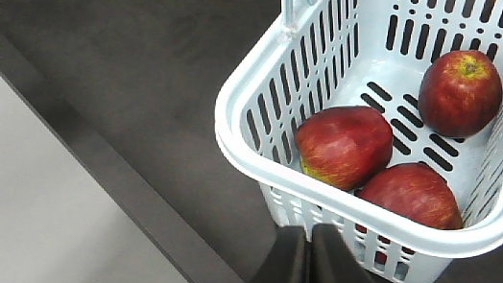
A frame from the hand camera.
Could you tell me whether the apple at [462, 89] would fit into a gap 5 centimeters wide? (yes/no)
No

